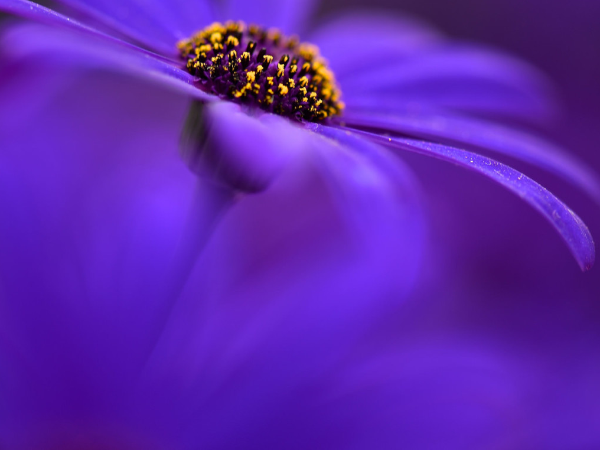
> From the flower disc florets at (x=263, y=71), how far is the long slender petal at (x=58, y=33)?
0.6 inches
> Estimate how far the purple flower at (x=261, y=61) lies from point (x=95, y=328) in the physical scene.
0.9 inches
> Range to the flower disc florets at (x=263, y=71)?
3.4 inches
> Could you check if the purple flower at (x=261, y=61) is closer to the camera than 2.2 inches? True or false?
False
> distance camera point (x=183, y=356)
3.6 inches
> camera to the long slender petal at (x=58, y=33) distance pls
3.1 inches
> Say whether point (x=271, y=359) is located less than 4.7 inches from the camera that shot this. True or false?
True
